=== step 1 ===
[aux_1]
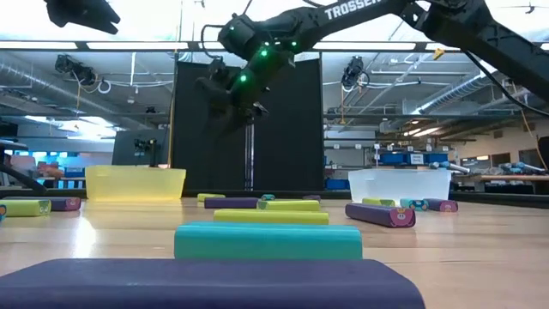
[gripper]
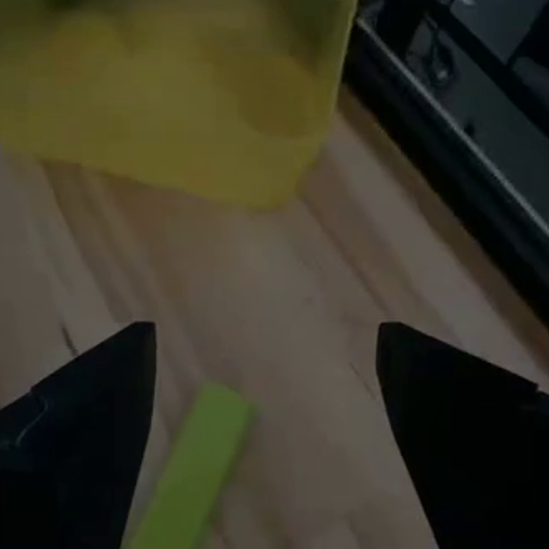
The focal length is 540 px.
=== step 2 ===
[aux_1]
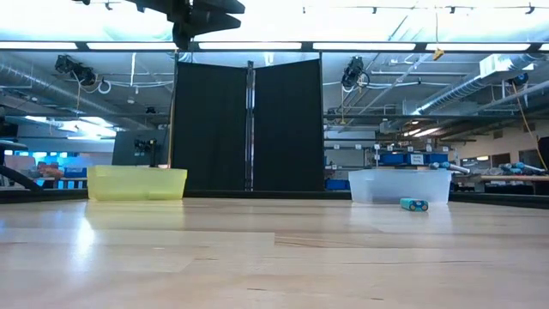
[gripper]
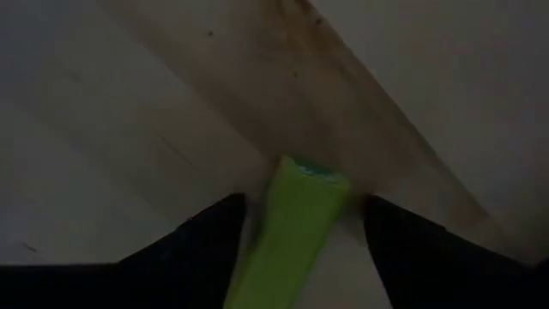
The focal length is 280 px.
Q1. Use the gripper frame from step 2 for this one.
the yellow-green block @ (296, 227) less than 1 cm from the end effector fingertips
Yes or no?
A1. no

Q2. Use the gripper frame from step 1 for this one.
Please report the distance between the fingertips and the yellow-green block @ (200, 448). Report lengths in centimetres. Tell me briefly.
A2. approx 12.4 cm

